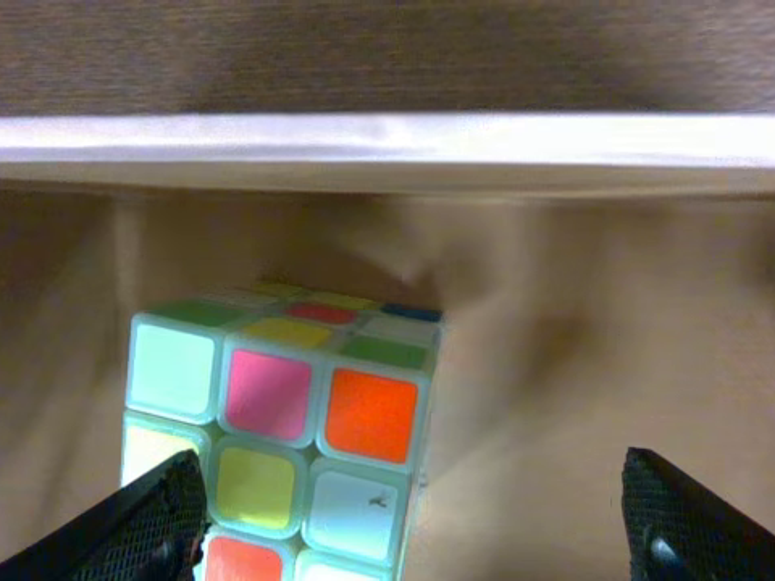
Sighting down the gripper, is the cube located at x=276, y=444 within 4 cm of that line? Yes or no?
Yes

